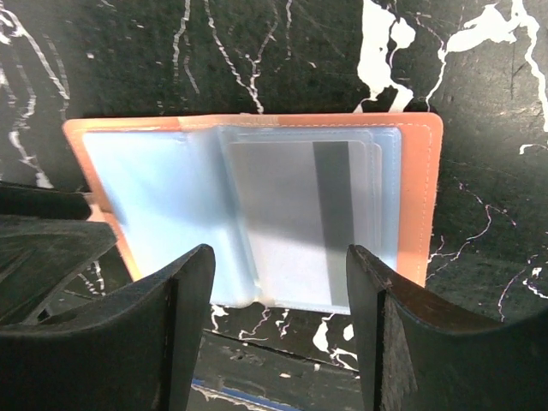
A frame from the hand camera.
- the point at (545, 134) ↔ the credit cards located at (301, 215) distance: 9 cm
- depth to the point at (412, 350): 7 cm
- further back: the point at (420, 322) or the credit cards located at (301, 215): the credit cards located at (301, 215)
